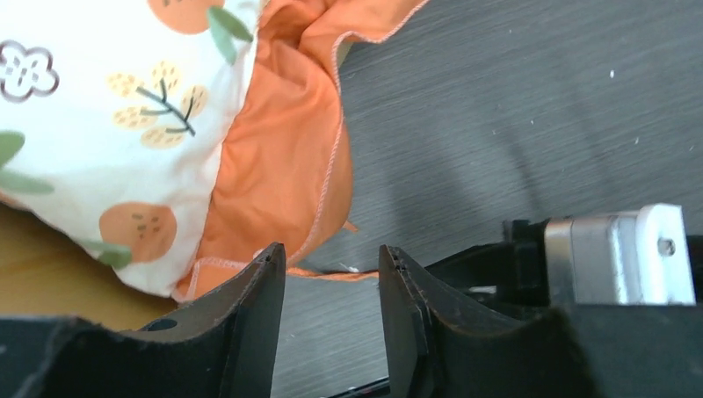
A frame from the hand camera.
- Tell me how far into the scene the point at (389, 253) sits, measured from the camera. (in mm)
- 132 mm.
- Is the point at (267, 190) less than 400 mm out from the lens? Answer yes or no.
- Yes.
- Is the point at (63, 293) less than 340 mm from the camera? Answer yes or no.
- Yes.
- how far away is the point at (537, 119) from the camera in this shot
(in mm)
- 327 mm.
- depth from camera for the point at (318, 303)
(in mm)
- 324 mm.
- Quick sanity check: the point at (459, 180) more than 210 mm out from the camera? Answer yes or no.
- Yes.
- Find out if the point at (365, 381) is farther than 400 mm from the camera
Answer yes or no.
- No.
